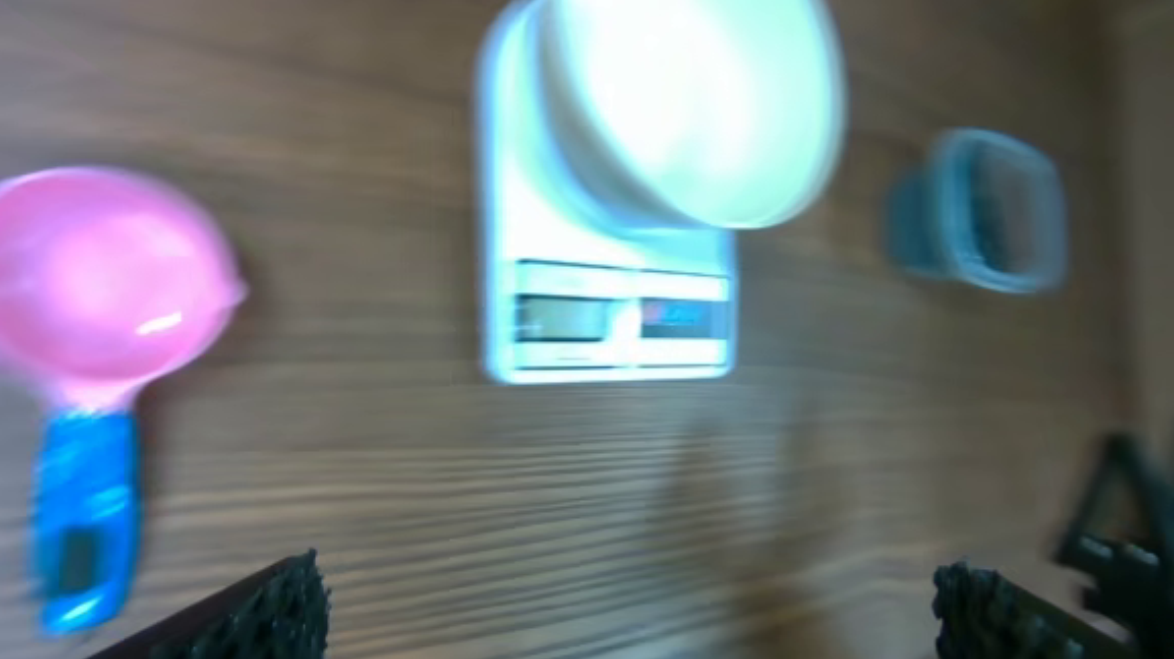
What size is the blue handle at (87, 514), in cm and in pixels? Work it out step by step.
Physical size: about 7.7 cm
Endpoints: (87, 413), (87, 627)
Size in the image = 627 - 413 = 214 px
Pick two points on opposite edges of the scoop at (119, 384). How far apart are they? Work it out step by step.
Physical size: about 15.8 cm
Endpoints: (119, 169), (119, 609)
Size in the image = 609 - 169 = 440 px
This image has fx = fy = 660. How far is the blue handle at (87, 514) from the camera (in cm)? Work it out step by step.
Depth = focal length * physical size / size in the image = 660 * 7.7 / 214 = 23.7 cm
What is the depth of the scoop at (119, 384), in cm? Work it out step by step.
Depth = focal length * physical size / size in the image = 660 * 15.8 / 440 = 23.7 cm
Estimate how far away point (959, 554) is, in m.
0.58
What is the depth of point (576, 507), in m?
0.36
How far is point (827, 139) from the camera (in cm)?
34.4
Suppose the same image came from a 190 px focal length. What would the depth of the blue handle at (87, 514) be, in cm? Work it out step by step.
Depth = focal length * physical size / size in the image = 190 * 7.7 / 214 = 6.8 cm
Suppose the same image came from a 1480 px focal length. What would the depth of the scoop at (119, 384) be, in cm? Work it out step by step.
Depth = focal length * physical size / size in the image = 1480 * 15.8 / 440 = 53.1 cm
